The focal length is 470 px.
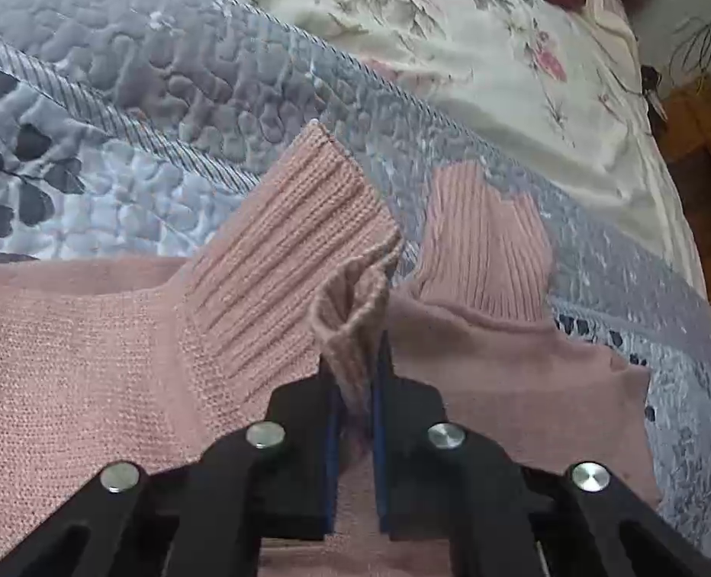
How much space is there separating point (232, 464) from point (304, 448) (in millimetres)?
12

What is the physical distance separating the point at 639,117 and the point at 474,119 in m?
0.870

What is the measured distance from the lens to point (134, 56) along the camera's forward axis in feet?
0.767

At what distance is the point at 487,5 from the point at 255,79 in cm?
54.2

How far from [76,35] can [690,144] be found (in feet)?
7.782

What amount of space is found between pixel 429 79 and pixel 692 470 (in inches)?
23.84

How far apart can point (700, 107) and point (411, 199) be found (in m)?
2.207

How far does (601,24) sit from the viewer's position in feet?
3.433

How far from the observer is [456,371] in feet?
1.094

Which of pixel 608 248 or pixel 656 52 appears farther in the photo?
pixel 656 52

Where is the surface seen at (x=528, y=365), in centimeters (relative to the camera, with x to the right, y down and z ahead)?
(14.6, 6.8, 37.7)

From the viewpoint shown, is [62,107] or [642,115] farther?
[642,115]

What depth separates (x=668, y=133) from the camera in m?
1.837

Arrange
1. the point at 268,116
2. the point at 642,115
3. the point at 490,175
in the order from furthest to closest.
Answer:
1. the point at 642,115
2. the point at 490,175
3. the point at 268,116

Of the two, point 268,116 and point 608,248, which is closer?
point 268,116

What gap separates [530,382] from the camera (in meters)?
0.371

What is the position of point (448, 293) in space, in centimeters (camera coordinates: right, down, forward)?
(7.0, 0.5, 35.1)

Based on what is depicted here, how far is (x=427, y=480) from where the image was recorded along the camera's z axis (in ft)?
0.229

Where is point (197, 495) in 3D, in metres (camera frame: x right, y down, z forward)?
(-0.022, 0.030, 0.059)

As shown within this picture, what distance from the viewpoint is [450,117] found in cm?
44.2

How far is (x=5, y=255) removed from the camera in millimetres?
176

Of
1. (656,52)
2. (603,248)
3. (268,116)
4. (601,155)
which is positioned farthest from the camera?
(656,52)

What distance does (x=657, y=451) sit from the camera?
1.454ft
